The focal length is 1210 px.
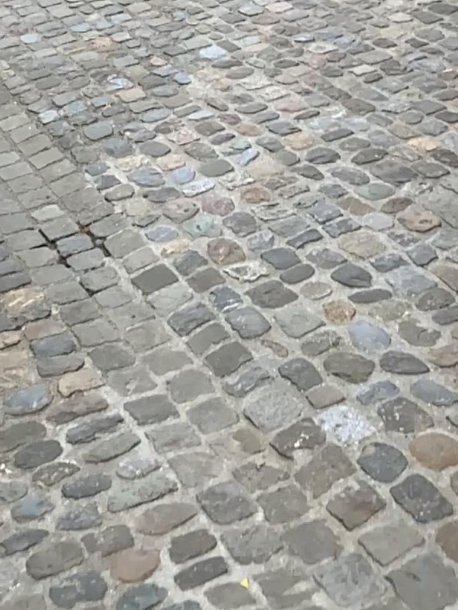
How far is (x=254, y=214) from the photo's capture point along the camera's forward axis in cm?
318

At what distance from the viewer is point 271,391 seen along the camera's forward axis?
2.54m

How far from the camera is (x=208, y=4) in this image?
4570 mm

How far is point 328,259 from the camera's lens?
2935 millimetres

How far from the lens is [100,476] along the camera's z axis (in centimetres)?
238

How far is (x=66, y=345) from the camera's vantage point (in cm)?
279

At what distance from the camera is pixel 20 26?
465cm

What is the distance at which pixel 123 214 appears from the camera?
3.28 m

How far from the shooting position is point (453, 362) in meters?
2.53
